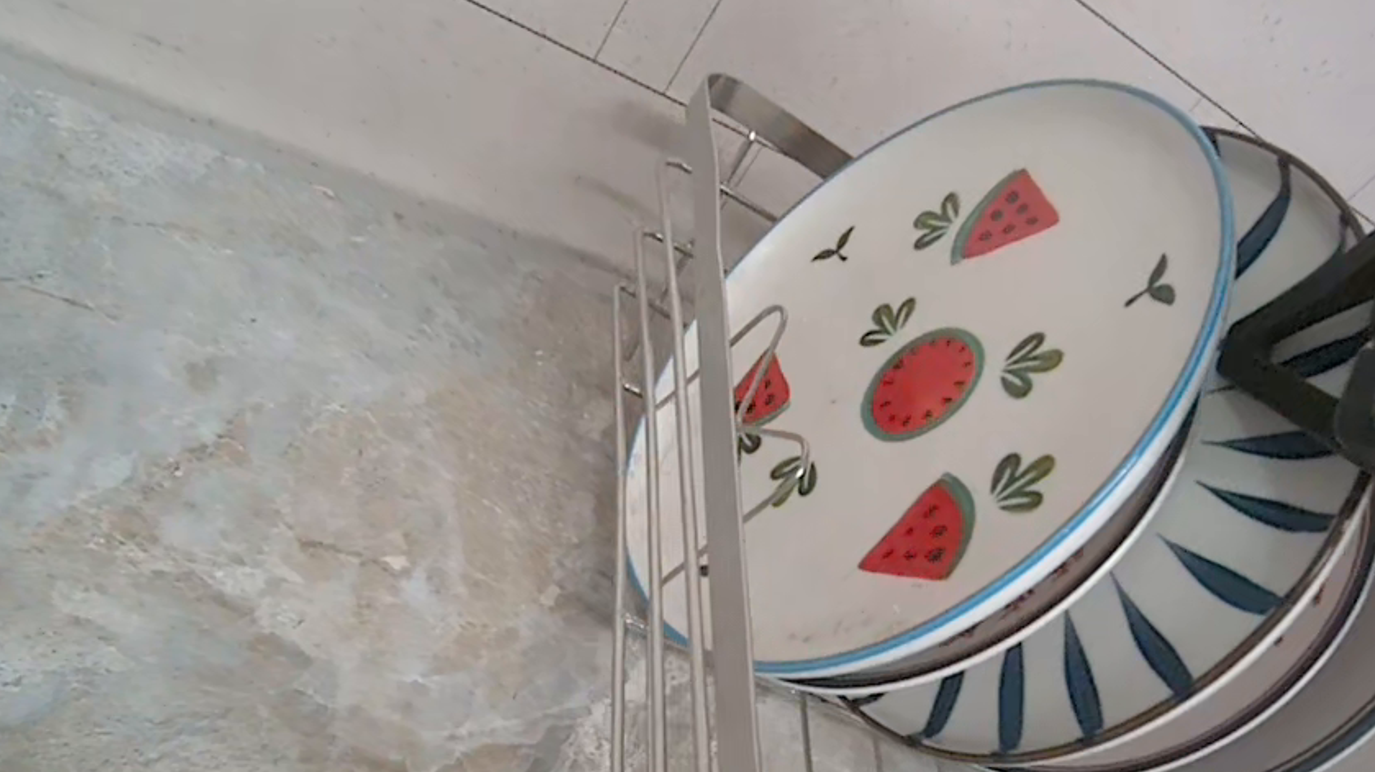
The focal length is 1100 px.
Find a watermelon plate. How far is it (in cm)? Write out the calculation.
Pixel: (931, 374)
Edge pixels: (874, 433), (973, 334)
Span in the image = sqrt((973 - 874)^2 + (433 - 334)^2) = 140 px
Real span: about 3.9 cm
Depth = focal length * real span / span in the image = 1100 * 3.9 / 140 = 30.6 cm
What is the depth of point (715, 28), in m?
0.48
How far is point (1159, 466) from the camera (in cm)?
26.7
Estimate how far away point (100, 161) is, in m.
0.37
